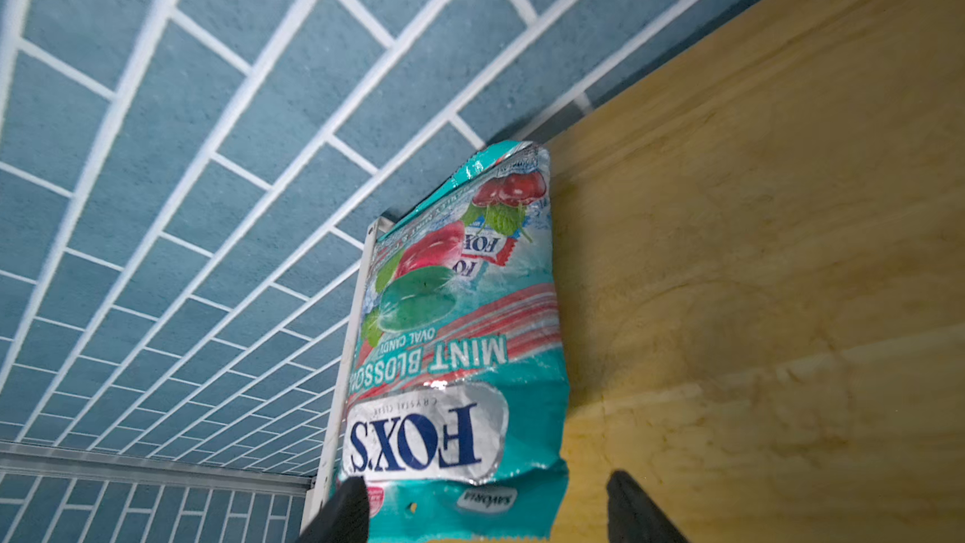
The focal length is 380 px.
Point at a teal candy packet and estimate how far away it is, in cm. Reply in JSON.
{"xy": [458, 380], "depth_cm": 14.8}
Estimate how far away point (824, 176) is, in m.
0.120
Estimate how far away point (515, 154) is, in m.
0.194
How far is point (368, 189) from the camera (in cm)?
26.5
